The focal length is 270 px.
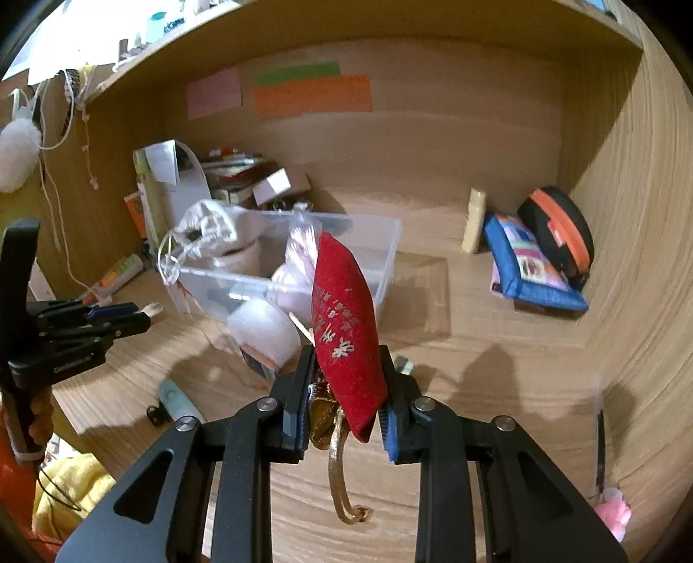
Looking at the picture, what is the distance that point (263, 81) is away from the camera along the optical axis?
348mm

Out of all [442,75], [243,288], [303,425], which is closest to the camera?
[303,425]

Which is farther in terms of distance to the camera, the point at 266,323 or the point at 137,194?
the point at 137,194

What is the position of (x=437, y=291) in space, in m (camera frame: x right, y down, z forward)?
(0.119, 0.005, 0.318)

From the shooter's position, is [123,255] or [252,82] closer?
[252,82]

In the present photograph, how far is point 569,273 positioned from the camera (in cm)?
22.2

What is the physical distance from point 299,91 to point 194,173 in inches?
8.49

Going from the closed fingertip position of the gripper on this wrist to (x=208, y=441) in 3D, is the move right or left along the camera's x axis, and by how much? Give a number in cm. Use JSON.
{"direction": "left", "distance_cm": 3.9}

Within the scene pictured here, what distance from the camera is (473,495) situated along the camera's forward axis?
0.406 ft

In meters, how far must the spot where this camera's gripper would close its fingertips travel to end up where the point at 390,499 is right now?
0.111

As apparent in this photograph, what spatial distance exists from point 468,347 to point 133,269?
52.8 centimetres

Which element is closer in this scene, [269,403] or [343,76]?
[269,403]

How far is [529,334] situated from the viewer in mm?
246

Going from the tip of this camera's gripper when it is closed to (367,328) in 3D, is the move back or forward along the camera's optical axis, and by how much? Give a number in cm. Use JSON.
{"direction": "back", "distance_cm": 4.2}

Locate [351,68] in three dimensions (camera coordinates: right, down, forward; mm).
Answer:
(14, -338, 309)

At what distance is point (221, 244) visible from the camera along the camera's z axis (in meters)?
0.263

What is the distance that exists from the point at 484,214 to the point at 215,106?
520 millimetres

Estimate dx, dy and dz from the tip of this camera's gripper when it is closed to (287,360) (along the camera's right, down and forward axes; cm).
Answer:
(-4.8, 2.6, 9.2)

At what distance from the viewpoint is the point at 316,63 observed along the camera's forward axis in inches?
12.34

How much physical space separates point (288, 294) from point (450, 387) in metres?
0.162

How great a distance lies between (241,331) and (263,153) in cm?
36.6

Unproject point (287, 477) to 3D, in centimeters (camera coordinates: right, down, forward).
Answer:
(-3.9, 13.5, 15.3)

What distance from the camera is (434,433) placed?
6.1 cm

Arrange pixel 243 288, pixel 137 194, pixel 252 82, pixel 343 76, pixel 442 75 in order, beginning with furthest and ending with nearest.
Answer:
pixel 137 194 → pixel 252 82 → pixel 343 76 → pixel 442 75 → pixel 243 288

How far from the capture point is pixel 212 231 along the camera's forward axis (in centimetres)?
26.1

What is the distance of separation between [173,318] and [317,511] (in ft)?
0.930

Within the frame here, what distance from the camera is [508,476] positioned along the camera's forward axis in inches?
1.64
